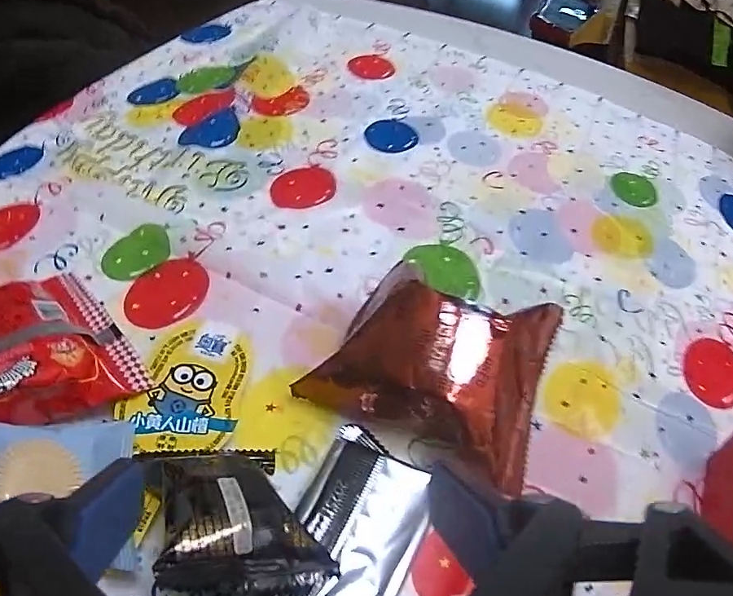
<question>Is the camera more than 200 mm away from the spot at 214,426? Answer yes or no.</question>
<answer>Yes</answer>
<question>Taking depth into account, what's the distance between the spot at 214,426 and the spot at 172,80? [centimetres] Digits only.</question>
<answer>33.4</answer>
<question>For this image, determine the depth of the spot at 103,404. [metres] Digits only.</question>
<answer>0.235</answer>
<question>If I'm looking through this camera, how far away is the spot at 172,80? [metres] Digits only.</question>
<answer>0.459</answer>
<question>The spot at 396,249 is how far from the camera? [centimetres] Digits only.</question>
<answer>33.8</answer>
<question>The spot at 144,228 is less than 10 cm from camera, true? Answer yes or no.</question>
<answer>No</answer>
